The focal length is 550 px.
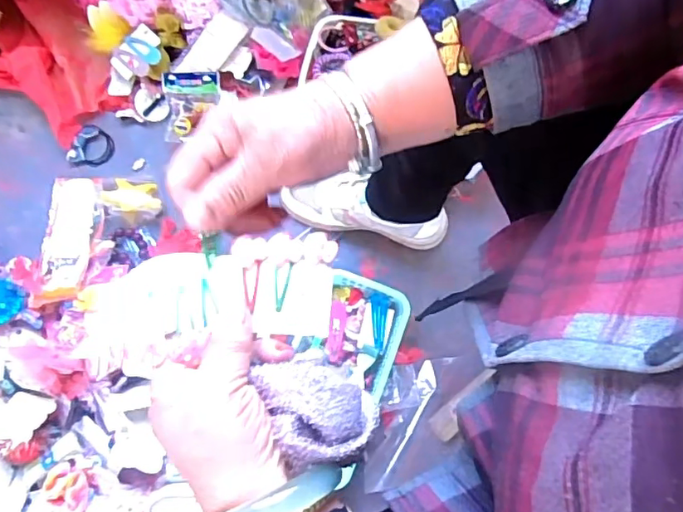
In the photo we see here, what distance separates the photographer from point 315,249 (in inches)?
12.10

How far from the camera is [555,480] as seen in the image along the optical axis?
0.20 metres

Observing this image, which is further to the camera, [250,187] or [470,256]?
[470,256]

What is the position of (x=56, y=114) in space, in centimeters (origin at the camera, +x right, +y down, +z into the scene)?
(-43.1, -21.5, 82.6)

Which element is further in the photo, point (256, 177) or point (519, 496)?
point (256, 177)

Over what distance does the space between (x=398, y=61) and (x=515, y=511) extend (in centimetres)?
23.0

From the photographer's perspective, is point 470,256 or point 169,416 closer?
point 169,416

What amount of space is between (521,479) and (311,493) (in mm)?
93

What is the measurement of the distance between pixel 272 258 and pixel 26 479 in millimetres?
574

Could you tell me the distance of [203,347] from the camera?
290 mm

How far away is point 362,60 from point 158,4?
674mm

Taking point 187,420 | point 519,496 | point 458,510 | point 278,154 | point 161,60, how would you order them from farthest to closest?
point 161,60
point 458,510
point 278,154
point 187,420
point 519,496

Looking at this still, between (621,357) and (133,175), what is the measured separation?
78.0 centimetres

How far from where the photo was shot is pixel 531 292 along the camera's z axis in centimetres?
27.3

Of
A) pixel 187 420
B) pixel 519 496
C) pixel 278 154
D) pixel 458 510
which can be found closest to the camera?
pixel 519 496

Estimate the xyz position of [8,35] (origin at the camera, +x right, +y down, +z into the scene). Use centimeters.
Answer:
(-51.9, -34.4, 85.2)

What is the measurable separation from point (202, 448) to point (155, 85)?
72.4 cm

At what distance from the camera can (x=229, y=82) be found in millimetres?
858

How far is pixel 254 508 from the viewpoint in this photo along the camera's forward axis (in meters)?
0.24

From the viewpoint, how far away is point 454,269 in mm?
819

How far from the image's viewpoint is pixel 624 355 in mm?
186

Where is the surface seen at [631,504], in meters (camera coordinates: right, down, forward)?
(0.091, 0.078, 0.170)

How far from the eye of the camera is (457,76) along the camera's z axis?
0.30 meters
